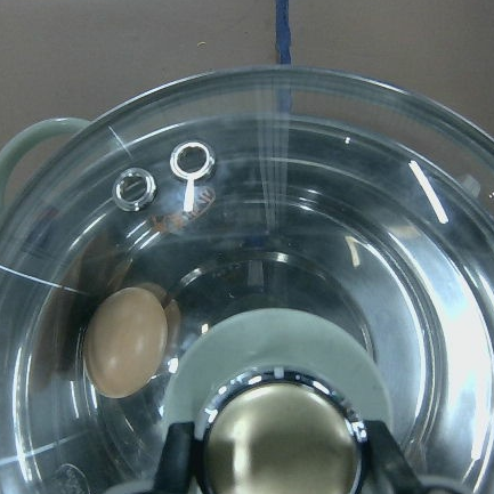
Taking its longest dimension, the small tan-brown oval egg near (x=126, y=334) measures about six centimetres.
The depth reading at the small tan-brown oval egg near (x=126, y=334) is twenty-seven centimetres.
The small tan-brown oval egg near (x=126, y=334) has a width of four centimetres.
